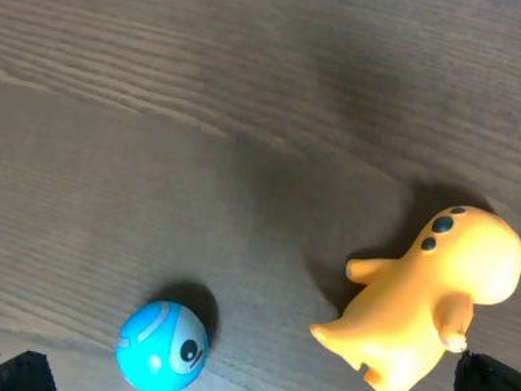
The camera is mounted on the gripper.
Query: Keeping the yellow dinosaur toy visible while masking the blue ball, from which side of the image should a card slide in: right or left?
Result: left
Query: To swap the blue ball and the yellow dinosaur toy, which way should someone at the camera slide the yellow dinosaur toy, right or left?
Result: left
